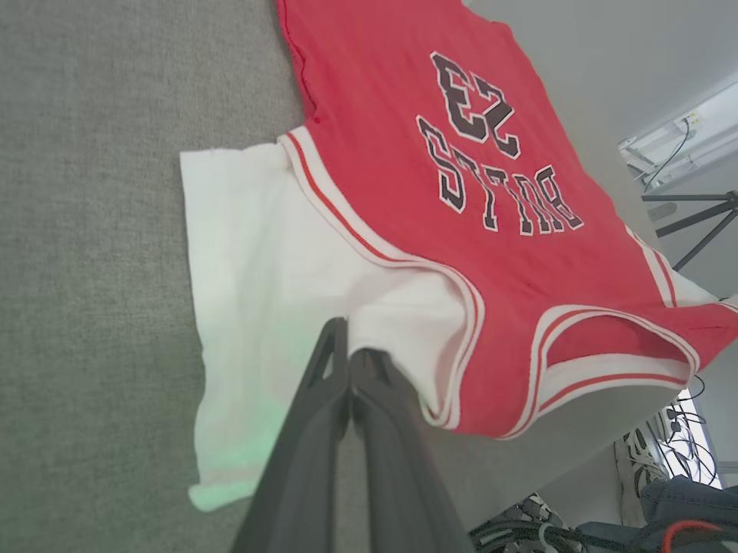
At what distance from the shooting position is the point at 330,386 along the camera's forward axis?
0.255ft

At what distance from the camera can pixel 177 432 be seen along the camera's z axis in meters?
0.13

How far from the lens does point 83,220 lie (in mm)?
128

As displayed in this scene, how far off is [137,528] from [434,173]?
0.717ft

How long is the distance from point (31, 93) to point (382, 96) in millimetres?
170

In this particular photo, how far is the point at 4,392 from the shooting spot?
0.356ft

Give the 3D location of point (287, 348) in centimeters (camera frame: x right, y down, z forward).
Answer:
(-3.2, 2.8, 14.7)

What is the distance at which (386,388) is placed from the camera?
3.08 inches

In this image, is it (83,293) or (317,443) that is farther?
(83,293)

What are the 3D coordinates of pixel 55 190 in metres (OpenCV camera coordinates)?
(-0.110, -0.030, 0.125)

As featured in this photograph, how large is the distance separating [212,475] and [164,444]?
21 mm

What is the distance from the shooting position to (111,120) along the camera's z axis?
141 mm

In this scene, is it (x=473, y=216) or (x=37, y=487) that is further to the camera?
(x=473, y=216)

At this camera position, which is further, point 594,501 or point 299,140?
point 594,501

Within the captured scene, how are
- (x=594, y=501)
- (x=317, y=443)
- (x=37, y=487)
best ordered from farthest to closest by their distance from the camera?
(x=594, y=501) > (x=37, y=487) > (x=317, y=443)

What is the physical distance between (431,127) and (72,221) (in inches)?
8.09

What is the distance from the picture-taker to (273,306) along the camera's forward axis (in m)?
0.15

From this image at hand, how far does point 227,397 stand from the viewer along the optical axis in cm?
14.3

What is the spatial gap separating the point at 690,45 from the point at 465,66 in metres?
0.93

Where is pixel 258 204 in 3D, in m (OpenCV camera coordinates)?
(-0.047, -0.031, 0.160)

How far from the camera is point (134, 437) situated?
12.6 cm

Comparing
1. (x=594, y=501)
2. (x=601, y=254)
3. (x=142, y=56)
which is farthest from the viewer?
(x=594, y=501)

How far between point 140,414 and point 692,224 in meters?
1.29
